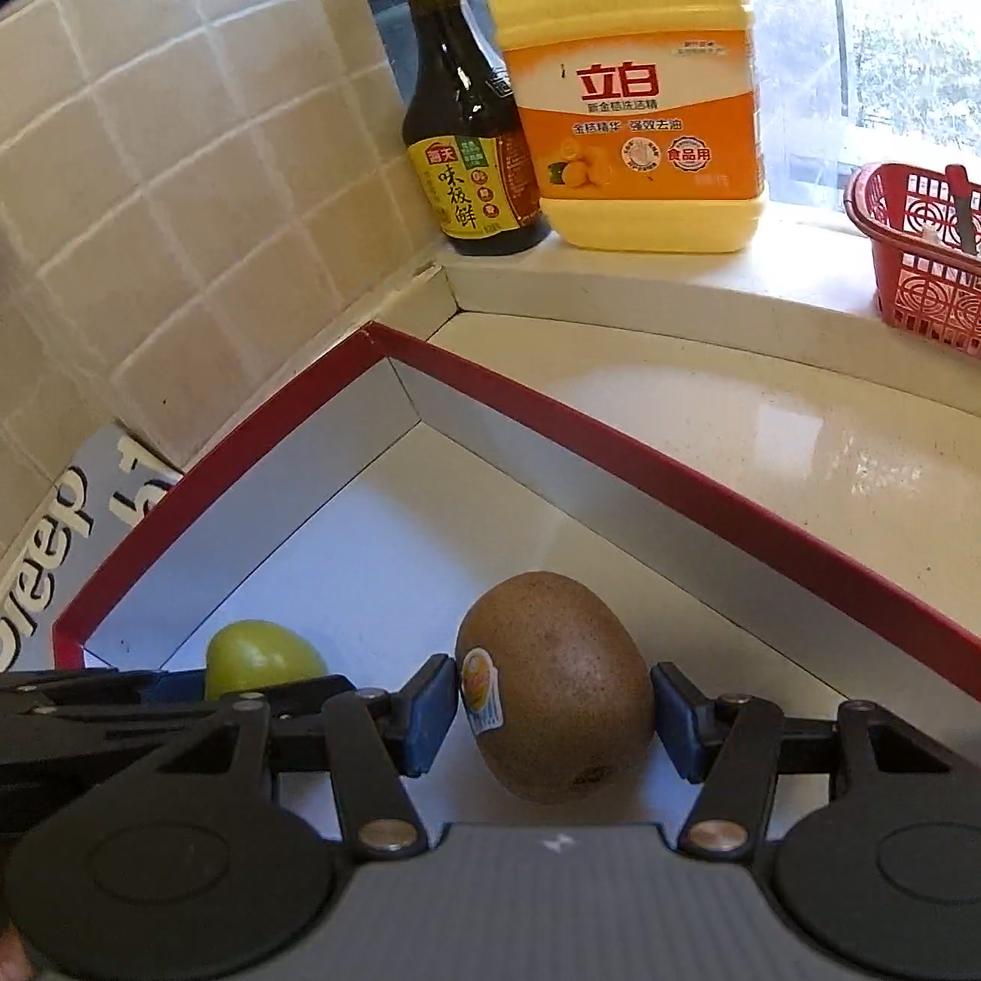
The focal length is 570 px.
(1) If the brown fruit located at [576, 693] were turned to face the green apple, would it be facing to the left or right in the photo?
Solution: Left.
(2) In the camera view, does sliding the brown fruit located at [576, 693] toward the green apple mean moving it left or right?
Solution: Left.
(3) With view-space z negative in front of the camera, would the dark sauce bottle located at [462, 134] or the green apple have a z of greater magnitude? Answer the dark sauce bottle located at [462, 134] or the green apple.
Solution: The dark sauce bottle.
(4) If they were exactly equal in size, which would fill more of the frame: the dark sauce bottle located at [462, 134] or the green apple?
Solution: The green apple.
